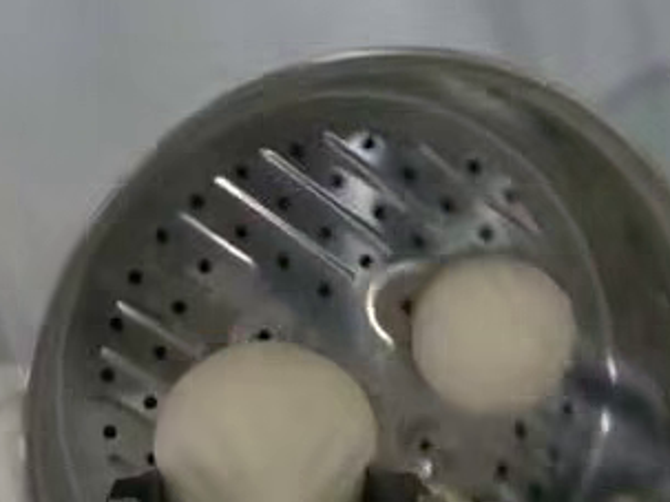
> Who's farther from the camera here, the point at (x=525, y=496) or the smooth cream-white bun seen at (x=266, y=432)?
the point at (x=525, y=496)
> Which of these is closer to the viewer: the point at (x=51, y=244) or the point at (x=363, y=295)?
the point at (x=363, y=295)
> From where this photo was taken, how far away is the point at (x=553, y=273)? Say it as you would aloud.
thirty-nine centimetres
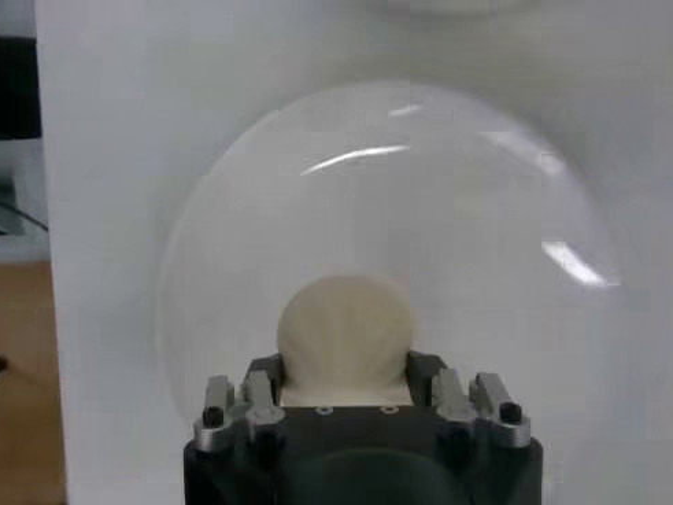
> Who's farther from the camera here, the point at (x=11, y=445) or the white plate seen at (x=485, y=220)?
the point at (x=11, y=445)
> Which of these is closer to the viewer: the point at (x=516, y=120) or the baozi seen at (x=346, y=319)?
the baozi seen at (x=346, y=319)
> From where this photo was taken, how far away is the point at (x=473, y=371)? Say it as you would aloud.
thirty-three centimetres
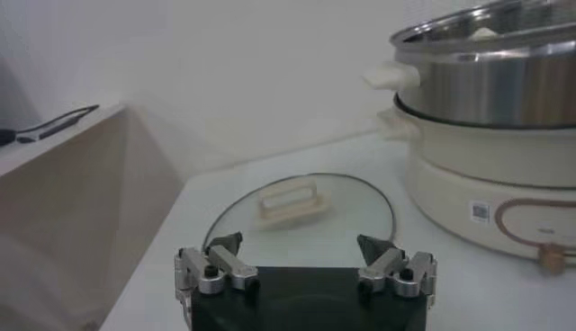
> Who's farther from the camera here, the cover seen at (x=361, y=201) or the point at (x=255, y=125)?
the point at (x=255, y=125)
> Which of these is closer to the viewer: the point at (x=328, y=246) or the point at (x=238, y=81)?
the point at (x=328, y=246)
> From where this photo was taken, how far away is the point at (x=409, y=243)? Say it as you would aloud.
thirty-six centimetres
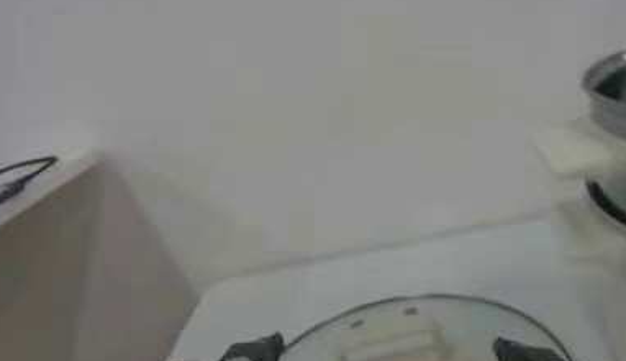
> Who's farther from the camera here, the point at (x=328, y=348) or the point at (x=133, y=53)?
the point at (x=133, y=53)
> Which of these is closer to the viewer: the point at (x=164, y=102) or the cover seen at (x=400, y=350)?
the cover seen at (x=400, y=350)
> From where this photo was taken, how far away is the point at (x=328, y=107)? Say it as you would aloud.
sixty-four centimetres
